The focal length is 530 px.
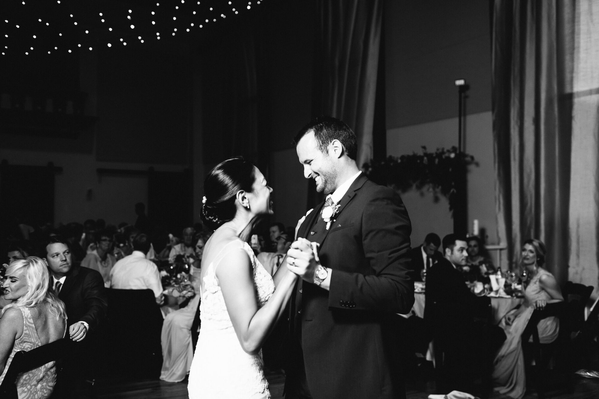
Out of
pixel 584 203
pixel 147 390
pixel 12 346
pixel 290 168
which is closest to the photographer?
pixel 12 346

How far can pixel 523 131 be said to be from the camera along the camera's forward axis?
651 cm

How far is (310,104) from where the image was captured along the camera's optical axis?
10.8 metres

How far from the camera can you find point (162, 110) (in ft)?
45.2

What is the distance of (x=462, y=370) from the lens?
4.27 metres

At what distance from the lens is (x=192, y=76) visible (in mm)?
14414

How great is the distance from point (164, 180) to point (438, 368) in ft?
34.9

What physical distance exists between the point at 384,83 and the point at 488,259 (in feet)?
12.6

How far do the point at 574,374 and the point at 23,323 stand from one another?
4706 mm

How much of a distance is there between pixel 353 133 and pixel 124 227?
732 centimetres

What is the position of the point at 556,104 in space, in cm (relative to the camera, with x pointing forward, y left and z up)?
(621, -300, 112)

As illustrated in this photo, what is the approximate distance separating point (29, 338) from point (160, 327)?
7.71ft

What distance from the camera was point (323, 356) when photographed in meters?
1.72

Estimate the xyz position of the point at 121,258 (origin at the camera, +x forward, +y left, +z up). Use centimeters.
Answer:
(631, 212, -70)

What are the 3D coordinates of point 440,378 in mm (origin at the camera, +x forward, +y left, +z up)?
(4336, -1151, -1460)

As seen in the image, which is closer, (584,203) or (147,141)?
(584,203)

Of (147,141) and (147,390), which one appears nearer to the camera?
(147,390)

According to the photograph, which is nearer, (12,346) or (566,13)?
(12,346)

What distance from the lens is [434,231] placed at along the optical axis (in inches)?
309

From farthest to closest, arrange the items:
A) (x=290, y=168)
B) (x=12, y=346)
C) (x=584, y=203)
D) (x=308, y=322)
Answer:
(x=290, y=168) → (x=584, y=203) → (x=12, y=346) → (x=308, y=322)

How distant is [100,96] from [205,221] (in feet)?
39.2

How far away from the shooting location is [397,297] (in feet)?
5.22

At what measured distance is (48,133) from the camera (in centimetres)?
1209
